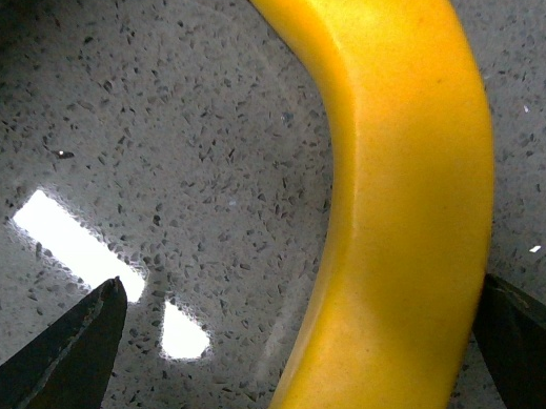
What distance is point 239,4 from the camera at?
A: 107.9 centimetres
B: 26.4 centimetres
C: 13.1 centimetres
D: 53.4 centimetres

C

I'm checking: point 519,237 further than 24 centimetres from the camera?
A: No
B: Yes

A

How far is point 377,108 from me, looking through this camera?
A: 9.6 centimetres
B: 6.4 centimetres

A

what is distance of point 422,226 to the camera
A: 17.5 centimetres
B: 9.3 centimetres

B

